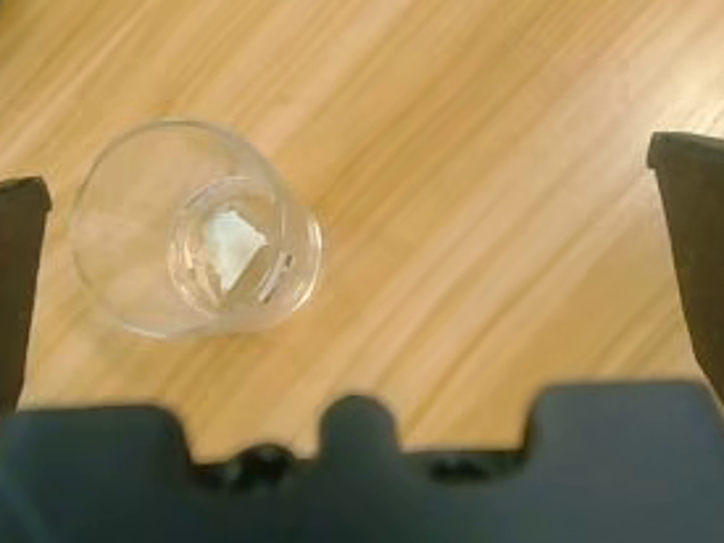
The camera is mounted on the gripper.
Find the distance between point <467, 1> and the camera. Give it in centimetres. -> 32.6 centimeters
Along the viewing direction, how far away is point <285, 22>, in centimetres? -> 33.6 centimeters
Compute the depth of point <404, 6> in camera coordinates. Give it in centimetres. -> 33.0 centimeters
Looking at this photo, what's the depth of point <359, 212>, in centimetres? -> 32.6 centimeters
Checking: how far is point <317, 251> from my camera right now, in centimetres? -> 32.7 centimeters
